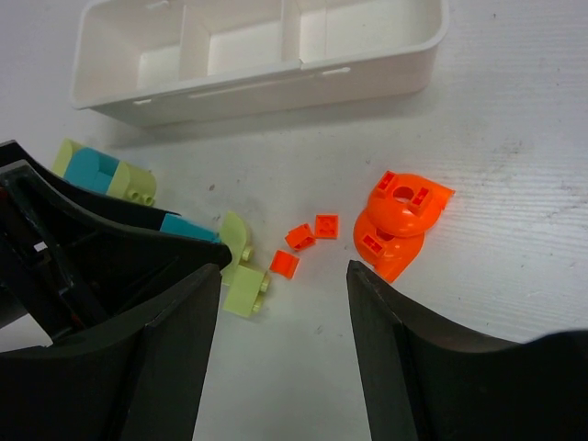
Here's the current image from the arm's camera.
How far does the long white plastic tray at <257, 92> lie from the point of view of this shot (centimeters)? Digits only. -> 25.6
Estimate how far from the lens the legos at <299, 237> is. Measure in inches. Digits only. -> 10.0
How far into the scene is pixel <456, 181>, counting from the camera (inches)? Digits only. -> 9.4
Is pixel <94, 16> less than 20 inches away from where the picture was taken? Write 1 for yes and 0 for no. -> 1
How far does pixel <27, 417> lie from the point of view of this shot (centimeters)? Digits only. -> 4.9
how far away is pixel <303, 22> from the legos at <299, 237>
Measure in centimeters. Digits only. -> 17.7
